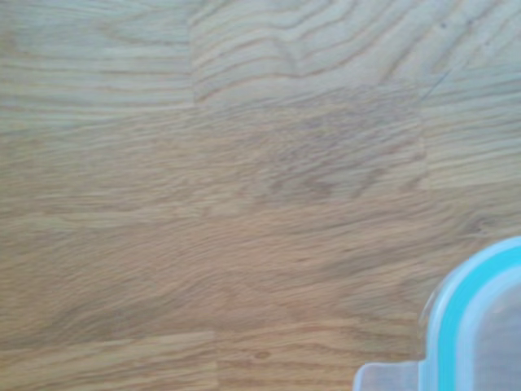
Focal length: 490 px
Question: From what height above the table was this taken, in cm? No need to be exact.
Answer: roughly 22 cm

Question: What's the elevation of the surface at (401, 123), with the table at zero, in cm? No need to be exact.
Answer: roughly 0 cm

